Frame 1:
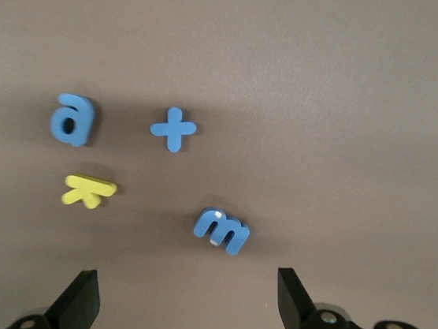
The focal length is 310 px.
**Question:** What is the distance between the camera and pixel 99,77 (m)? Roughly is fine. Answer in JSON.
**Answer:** {"result_m": 0.20}

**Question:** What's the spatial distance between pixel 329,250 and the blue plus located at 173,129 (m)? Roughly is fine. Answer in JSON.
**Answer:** {"result_m": 0.14}

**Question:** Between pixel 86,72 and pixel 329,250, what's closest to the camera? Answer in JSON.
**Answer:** {"result": "pixel 86,72"}

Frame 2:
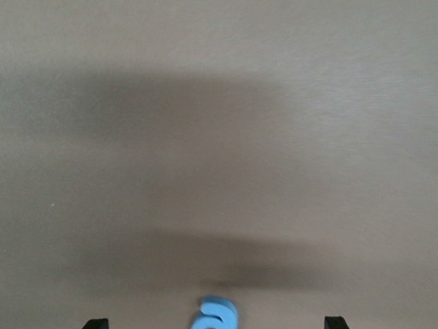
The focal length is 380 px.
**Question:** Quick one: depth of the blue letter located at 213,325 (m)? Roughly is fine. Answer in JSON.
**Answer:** {"result_m": 0.21}

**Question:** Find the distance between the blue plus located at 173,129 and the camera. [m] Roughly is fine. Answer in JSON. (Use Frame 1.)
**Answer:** {"result_m": 0.20}

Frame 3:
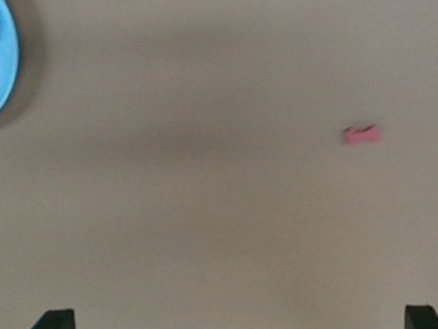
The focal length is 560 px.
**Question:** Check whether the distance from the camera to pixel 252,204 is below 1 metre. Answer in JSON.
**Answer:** {"result": true}

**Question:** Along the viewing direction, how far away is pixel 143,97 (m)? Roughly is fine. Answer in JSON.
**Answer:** {"result_m": 0.57}

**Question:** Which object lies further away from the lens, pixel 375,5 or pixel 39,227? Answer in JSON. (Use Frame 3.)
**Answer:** {"result": "pixel 39,227"}

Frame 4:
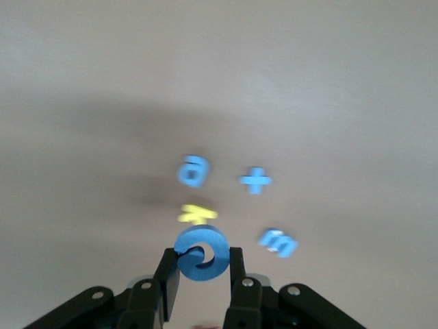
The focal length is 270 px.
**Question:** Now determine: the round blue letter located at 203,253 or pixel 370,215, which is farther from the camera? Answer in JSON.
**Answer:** {"result": "pixel 370,215"}

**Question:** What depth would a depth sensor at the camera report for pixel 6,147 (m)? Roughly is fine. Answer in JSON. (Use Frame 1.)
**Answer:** {"result_m": 0.21}

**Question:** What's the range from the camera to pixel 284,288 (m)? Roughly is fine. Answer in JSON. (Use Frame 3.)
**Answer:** {"result_m": 0.64}

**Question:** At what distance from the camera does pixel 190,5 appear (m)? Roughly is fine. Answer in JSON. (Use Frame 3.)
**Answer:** {"result_m": 0.53}

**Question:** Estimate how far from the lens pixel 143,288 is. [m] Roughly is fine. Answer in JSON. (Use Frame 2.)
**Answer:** {"result_m": 0.21}

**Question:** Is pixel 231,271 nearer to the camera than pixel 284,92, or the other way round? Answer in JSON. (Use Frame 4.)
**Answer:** {"result": "pixel 231,271"}

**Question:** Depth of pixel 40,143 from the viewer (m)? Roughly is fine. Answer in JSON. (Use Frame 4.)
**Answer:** {"result_m": 0.28}

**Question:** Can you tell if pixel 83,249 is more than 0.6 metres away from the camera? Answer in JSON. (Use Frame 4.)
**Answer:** {"result": false}

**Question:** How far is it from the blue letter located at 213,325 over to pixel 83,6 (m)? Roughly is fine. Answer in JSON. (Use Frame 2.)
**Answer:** {"result_m": 0.18}

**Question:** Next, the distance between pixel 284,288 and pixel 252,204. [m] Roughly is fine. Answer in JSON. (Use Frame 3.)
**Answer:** {"result_m": 0.11}

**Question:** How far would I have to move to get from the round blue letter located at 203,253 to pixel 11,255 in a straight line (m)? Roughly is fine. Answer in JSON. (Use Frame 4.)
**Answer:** {"result_m": 0.29}

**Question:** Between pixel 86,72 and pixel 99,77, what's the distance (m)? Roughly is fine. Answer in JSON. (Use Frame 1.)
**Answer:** {"result_m": 0.01}

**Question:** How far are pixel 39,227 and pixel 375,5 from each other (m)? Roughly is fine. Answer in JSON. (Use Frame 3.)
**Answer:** {"result_m": 0.43}

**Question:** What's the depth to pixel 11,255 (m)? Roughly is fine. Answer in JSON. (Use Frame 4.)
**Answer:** {"result_m": 0.31}

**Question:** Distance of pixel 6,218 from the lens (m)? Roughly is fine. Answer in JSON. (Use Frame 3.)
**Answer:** {"result_m": 0.65}

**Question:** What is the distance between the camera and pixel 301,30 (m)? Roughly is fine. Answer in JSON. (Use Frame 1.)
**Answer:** {"result_m": 0.20}

